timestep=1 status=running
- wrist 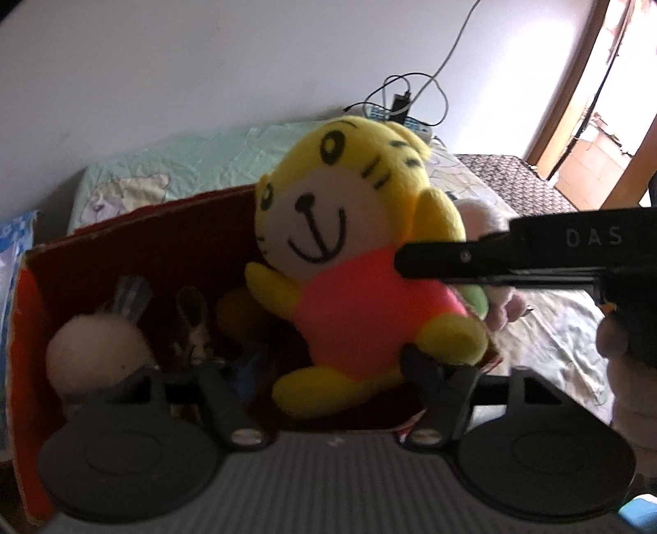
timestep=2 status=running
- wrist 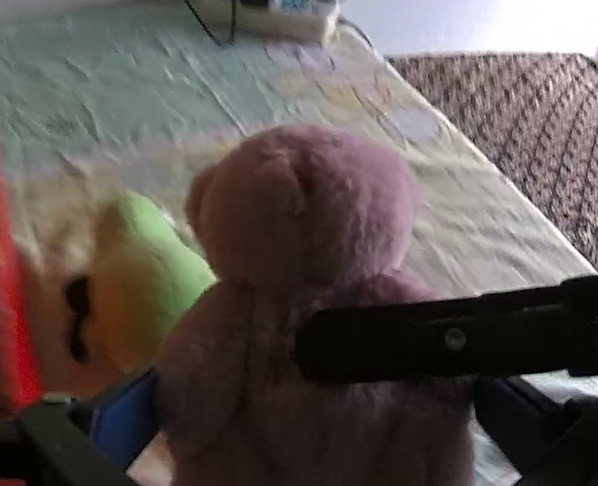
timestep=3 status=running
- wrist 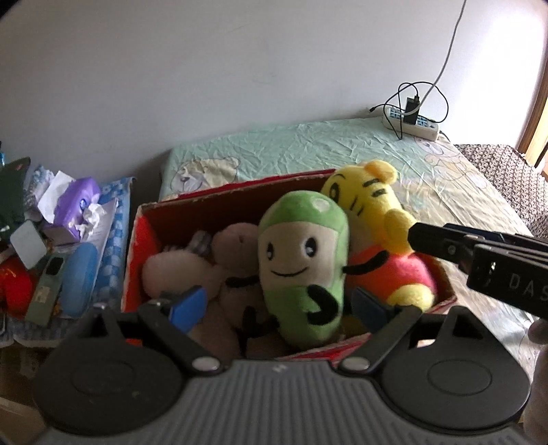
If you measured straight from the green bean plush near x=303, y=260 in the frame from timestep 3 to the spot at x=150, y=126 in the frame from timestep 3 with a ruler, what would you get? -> About 57.1cm.
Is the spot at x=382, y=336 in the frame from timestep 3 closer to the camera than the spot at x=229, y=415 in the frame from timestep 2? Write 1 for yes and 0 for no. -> 1
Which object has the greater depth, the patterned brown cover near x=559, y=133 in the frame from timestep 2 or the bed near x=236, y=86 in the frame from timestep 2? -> The patterned brown cover.
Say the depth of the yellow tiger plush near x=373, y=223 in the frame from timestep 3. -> About 21.1cm.
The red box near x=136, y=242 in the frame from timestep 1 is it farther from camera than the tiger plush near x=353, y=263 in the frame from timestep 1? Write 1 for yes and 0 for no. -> 1
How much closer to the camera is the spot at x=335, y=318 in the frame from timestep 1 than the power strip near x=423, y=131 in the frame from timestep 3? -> 43.1cm.
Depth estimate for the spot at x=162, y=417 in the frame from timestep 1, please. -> About 5.9cm.
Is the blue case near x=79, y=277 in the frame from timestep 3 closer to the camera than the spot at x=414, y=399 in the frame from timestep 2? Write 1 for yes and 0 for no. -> 0
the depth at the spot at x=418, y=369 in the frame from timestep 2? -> About 10.5cm.
